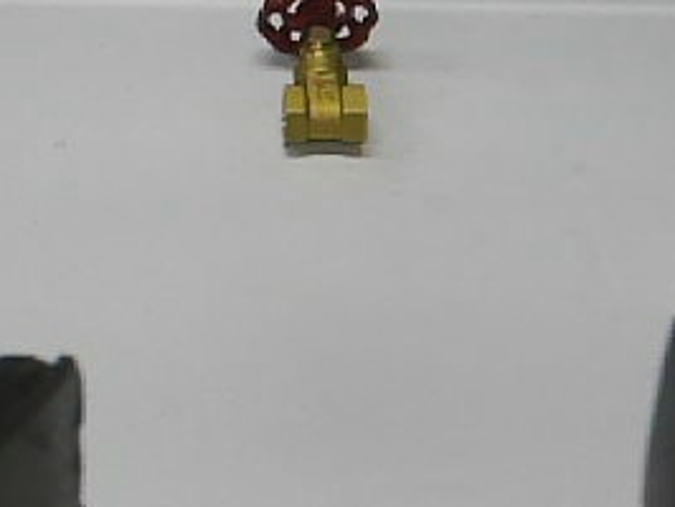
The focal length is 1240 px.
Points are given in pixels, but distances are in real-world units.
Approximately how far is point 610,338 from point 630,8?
0.682 ft

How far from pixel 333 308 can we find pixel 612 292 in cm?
10.4

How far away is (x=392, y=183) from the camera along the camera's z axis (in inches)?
19.58

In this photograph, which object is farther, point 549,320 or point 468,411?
point 549,320

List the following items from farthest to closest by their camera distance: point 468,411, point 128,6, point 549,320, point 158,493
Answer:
point 128,6 → point 549,320 → point 468,411 → point 158,493

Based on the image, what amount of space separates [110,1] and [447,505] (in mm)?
298

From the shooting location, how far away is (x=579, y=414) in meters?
0.423

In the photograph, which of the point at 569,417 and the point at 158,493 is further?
the point at 569,417

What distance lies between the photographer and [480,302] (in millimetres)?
455

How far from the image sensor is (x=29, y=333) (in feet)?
1.429

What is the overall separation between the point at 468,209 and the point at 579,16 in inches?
5.79

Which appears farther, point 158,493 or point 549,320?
point 549,320

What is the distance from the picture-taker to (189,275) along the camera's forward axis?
0.458 meters

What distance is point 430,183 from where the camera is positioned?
1.635ft

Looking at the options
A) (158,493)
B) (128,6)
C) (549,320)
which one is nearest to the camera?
(158,493)

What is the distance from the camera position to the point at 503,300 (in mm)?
456

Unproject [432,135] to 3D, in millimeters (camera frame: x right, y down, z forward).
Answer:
(40, -49, 518)

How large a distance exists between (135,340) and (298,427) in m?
0.066

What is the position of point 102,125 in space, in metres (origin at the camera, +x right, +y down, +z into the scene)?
(-0.097, -0.053, 0.513)

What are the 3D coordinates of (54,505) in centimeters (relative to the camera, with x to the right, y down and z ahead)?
(-2.4, 2.1, 10.8)

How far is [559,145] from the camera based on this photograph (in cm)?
51.7

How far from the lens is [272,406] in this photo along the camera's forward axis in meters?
0.419

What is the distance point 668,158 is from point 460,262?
11.1 cm
